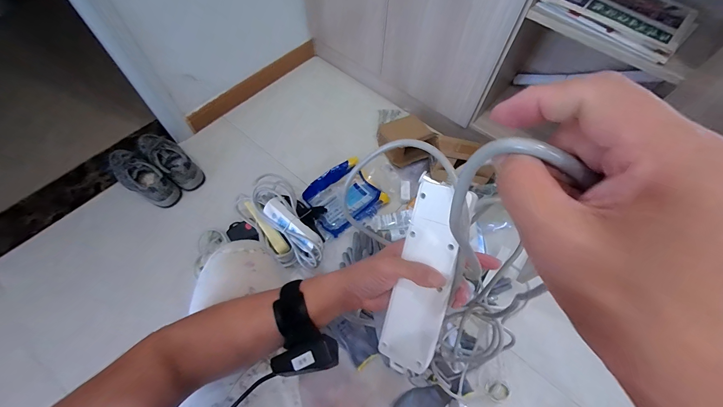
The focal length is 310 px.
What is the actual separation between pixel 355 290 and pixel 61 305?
4.016 ft

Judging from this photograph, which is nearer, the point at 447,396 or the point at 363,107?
the point at 447,396

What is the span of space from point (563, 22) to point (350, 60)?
0.778 metres

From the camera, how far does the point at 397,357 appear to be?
0.323m

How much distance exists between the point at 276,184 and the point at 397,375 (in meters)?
0.593

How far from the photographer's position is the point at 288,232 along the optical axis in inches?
31.84

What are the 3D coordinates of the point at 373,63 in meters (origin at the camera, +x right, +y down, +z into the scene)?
(0.046, -0.538, 1.181)

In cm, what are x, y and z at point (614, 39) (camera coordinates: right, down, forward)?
(55.7, -36.1, 67.6)

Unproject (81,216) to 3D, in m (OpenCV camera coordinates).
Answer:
(-0.890, 0.041, 0.977)

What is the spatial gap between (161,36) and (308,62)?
557mm

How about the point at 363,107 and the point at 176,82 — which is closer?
the point at 176,82

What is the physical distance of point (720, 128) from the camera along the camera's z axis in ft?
1.304

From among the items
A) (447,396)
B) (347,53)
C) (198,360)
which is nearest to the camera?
(198,360)

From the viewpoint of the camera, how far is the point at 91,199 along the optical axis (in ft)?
3.304

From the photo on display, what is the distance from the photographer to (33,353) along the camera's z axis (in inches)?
39.76

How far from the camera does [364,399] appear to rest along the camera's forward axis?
75.2 cm

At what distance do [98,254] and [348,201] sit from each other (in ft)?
2.773

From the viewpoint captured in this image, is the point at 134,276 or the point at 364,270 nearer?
the point at 364,270

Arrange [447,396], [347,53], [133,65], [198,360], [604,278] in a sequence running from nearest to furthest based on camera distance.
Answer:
[604,278]
[198,360]
[447,396]
[133,65]
[347,53]

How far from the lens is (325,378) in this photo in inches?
30.20

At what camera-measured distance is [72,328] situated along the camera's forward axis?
1.045m

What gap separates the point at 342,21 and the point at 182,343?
1209mm

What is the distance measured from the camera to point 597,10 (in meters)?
0.691
